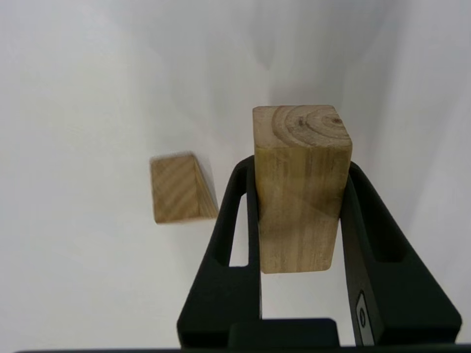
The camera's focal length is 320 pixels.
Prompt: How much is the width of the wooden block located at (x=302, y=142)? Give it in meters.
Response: The wooden block located at (x=302, y=142): about 0.029 meters.

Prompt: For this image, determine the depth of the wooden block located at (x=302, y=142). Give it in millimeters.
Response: Around 96 millimeters.

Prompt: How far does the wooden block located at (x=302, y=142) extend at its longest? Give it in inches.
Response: 2.5 inches, roughly.

